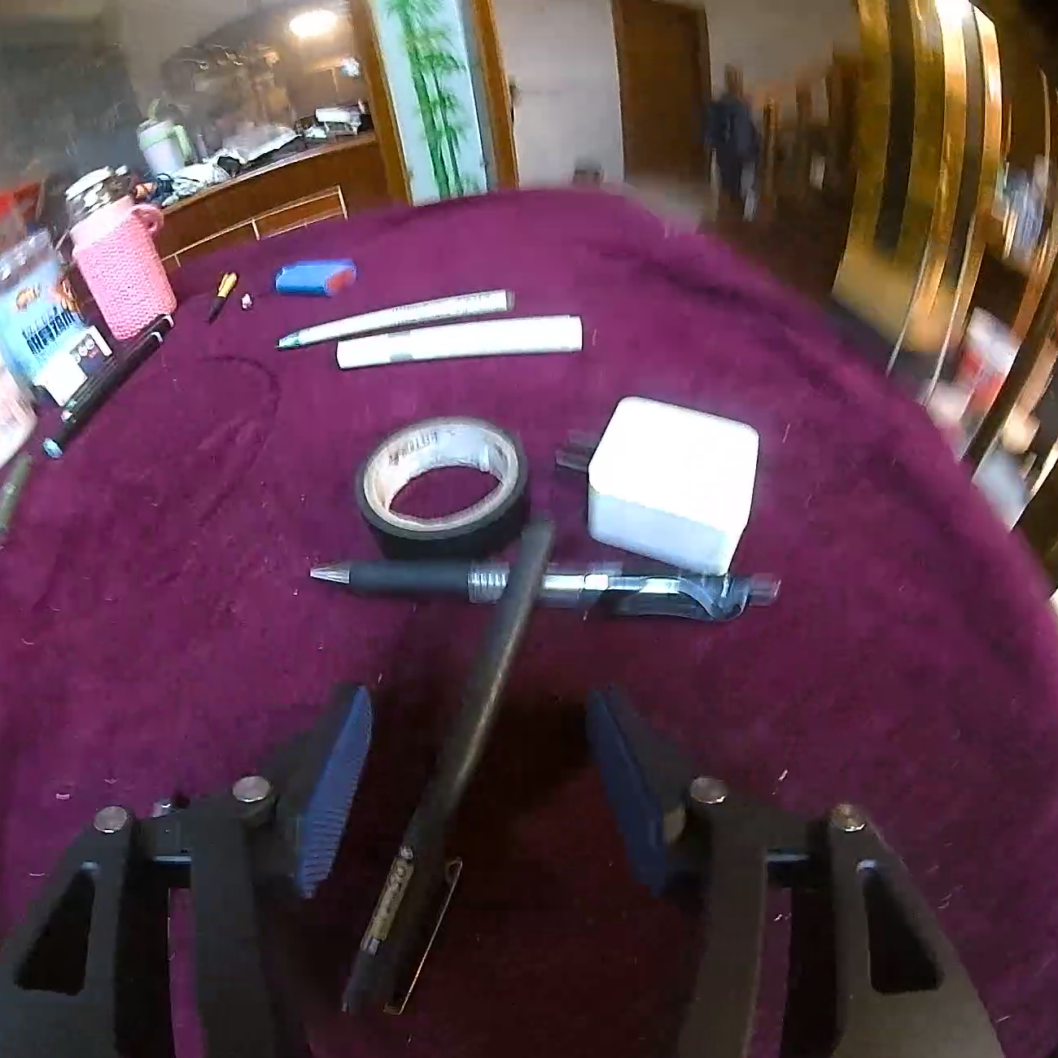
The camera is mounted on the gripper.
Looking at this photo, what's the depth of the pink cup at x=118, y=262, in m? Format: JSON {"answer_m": 0.310}
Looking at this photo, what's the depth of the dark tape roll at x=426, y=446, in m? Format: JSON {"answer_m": 0.177}
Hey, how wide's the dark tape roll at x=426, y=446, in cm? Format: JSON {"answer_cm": 5.6}
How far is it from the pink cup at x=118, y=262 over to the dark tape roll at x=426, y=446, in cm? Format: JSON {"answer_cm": 41.1}
